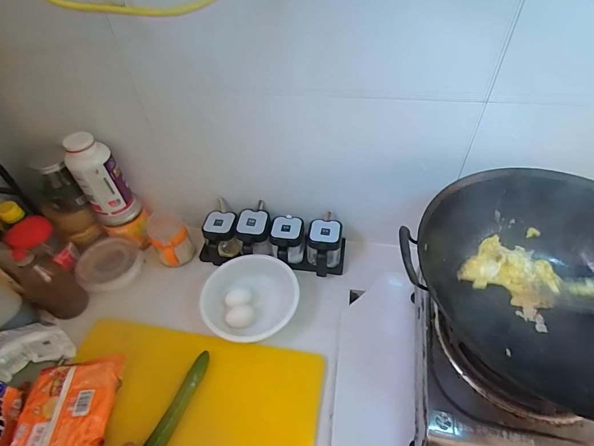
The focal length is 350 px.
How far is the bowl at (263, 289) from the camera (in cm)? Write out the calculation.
Opposite edges: (199, 297), (299, 297)
Actual size ≈ 20.3 cm
Size in the image = 299 - 199 = 100 px
Depth = focal length · actual size / size in the image = 350 · 20.3 / 100 = 71.0 cm
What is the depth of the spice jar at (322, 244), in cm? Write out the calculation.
Opposite edges: (327, 212), (327, 274)
Actual size ≈ 13.5 cm
Size in the image = 274 - 212 = 62 px
Depth = focal length · actual size / size in the image = 350 · 13.5 / 62 = 76.2 cm
